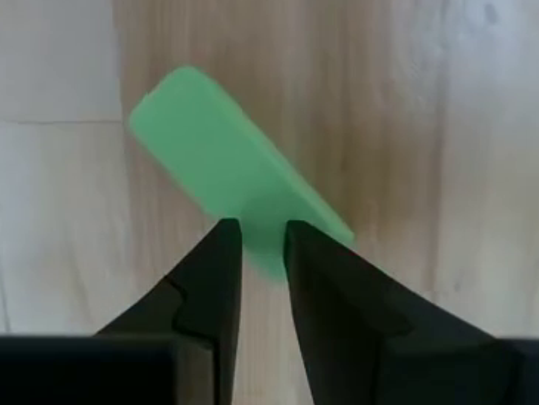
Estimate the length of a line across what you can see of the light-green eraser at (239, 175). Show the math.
True span ≈ 2.2 cm
Endpoints: (204, 208), (274, 145)
Span in pixels = √((274 − 204)² + (208 − 145)²) = 94 px
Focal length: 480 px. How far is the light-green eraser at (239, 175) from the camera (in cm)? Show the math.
Depth = focal length × true span / span in pixels = 480 × 2.2 / 94 = 11.2 cm
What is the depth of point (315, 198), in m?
0.110
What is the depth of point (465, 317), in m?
0.117
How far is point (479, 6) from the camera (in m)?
0.102
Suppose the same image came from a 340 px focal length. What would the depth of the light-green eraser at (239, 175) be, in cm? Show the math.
Depth = focal length × true span / span in pixels = 340 × 2.2 / 94 = 8.0 cm
